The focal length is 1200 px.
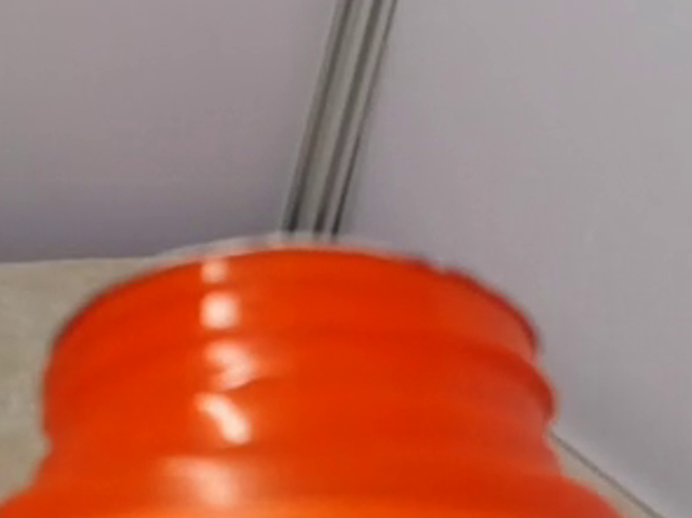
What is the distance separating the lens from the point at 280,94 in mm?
897

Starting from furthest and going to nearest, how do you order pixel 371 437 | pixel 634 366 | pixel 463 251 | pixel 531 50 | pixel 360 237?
pixel 360 237 > pixel 463 251 > pixel 531 50 > pixel 634 366 > pixel 371 437

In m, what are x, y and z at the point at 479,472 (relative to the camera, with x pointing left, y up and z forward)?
(-0.008, -0.013, 0.072)

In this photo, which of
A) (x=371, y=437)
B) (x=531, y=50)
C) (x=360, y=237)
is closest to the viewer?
(x=371, y=437)

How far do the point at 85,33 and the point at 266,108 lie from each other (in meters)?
0.168

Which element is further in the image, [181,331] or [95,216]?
[95,216]

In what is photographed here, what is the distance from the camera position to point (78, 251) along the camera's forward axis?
2.772 feet

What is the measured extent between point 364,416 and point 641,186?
0.662 metres

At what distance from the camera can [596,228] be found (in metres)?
0.739

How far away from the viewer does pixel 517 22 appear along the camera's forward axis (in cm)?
78.5

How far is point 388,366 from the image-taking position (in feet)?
0.254

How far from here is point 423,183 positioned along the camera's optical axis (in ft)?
2.843

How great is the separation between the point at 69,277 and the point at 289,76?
245 millimetres

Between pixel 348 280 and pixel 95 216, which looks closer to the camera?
pixel 348 280

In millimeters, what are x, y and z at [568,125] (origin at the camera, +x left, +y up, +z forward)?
(-142, 85, 754)

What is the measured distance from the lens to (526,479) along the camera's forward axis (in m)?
0.074

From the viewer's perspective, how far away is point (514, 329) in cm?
8.9

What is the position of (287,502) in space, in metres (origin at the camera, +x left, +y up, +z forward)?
(0.003, -0.014, 0.067)

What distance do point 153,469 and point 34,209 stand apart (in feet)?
2.513

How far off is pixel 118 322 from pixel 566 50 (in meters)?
0.702

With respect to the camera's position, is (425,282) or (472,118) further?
(472,118)

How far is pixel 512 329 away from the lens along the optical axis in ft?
0.291
